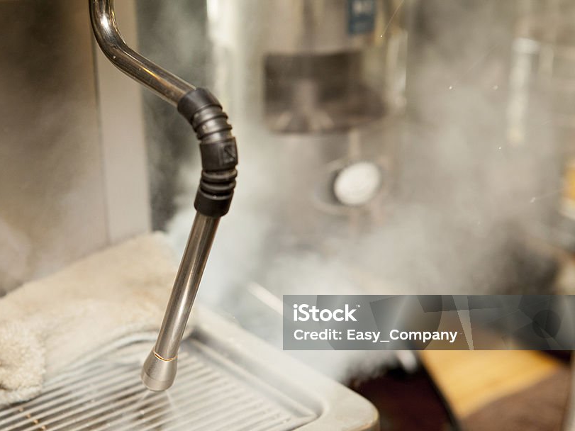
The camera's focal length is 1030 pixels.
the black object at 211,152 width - 2 cm.
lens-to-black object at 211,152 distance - 59 cm.
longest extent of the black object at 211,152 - 7 cm.
